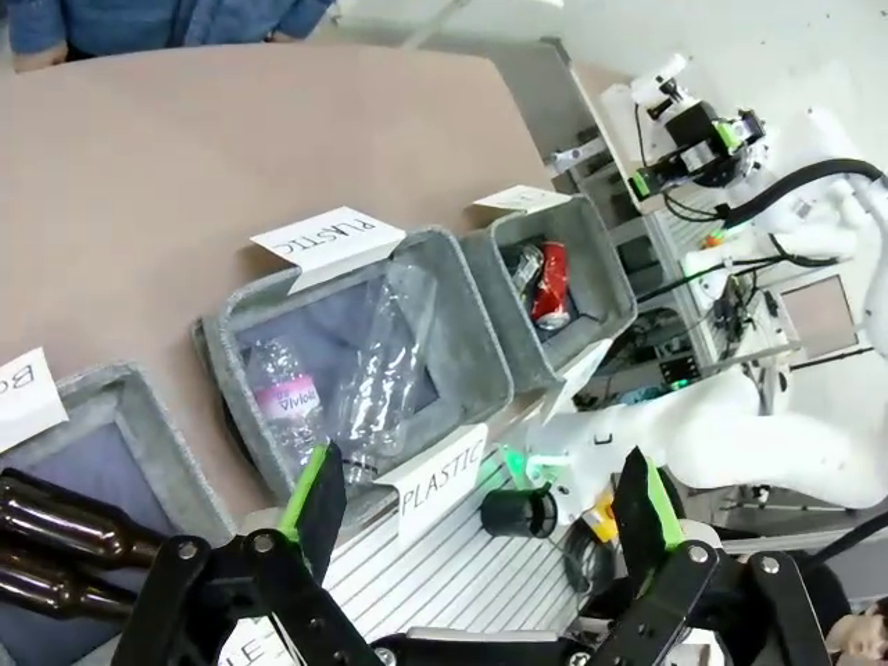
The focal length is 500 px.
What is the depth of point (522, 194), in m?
0.728
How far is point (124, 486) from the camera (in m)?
0.364
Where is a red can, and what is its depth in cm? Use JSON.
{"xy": [554, 286], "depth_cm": 75.2}
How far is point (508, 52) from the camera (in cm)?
261.3
